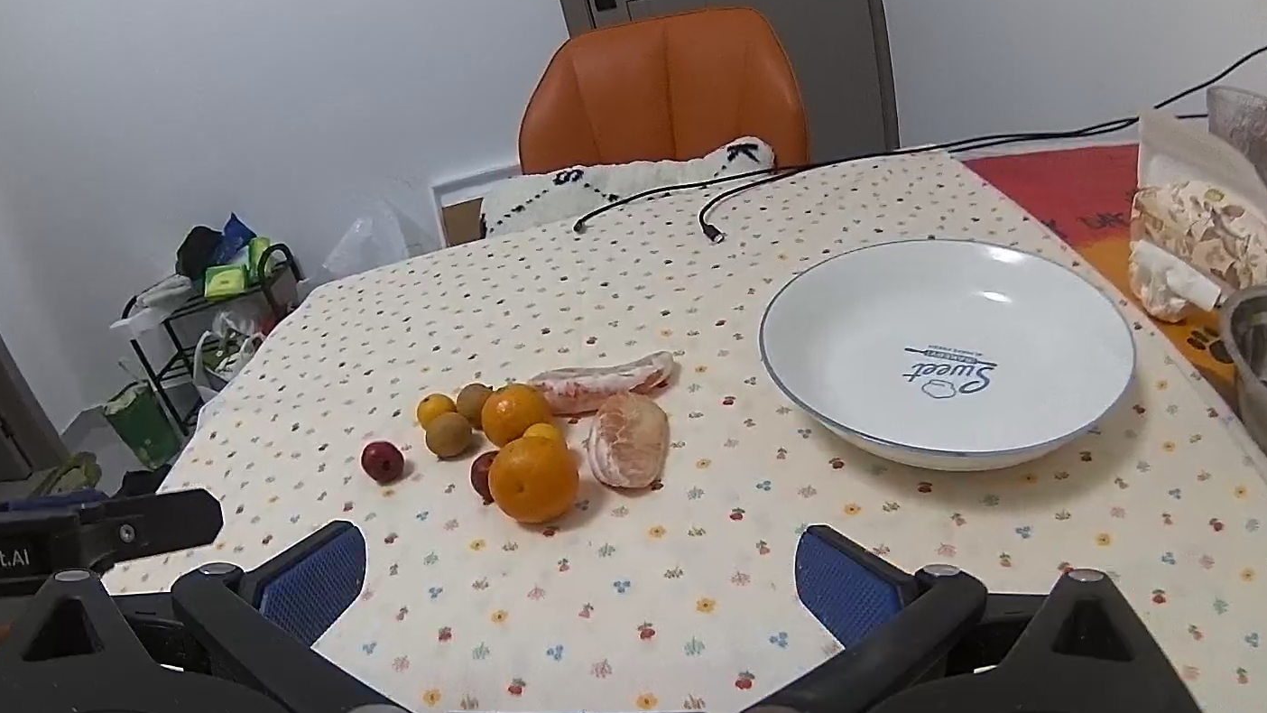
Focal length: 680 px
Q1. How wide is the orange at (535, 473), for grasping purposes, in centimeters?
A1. Something like 4.2 cm.

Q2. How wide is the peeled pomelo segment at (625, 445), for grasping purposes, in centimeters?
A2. Something like 4.0 cm.

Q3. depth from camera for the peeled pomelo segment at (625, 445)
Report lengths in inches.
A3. It's roughly 13.0 in from the lens.

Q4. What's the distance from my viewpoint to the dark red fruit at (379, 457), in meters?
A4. 0.374 m or so.

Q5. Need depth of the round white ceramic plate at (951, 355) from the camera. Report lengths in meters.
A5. Looks like 0.338 m.

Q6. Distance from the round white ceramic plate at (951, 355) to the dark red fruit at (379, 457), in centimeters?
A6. Close to 33.0 cm.

